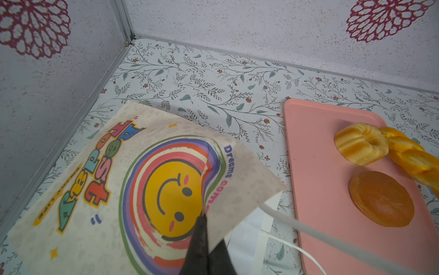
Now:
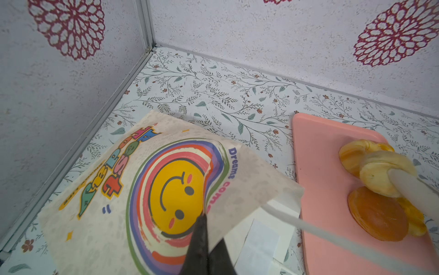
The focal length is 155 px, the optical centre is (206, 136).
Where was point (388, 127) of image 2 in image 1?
[385, 107]
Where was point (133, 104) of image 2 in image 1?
[111, 104]
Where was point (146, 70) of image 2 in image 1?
[124, 65]
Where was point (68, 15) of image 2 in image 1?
[20, 7]
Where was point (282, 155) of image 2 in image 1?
[274, 145]
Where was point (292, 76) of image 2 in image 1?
[283, 60]
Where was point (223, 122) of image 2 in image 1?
[210, 115]
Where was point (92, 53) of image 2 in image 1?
[58, 50]
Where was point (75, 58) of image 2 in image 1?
[36, 56]
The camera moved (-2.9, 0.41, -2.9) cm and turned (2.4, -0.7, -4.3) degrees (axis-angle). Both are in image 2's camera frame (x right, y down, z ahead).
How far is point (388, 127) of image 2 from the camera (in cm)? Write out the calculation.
Match in image 1: (385, 107)
Lens distortion: small
With the camera's turn undone = (385, 107) rotated by (-2.4, 0.7, 4.3) degrees = (390, 127)
Parallax in x = 390 − 388 = 2 px, too small to triangulate
Depth by eye ≈ 47.4 cm
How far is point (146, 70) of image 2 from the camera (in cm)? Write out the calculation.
Match in image 1: (124, 65)
Lens distortion: small, but non-square pixels can throw off triangulation
Depth by eye ≈ 49.4 cm
